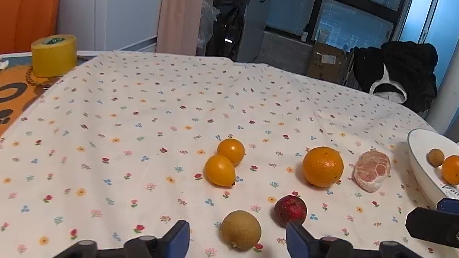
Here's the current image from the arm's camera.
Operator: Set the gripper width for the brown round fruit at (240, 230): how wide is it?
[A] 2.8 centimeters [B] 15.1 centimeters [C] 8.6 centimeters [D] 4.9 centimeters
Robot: A
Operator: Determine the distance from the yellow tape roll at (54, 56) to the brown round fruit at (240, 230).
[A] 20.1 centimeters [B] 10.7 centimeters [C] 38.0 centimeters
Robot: C
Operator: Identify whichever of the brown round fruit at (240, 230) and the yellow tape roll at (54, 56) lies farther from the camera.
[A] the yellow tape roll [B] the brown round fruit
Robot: A
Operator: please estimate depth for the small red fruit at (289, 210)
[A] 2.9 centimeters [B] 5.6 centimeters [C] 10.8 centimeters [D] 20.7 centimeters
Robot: D
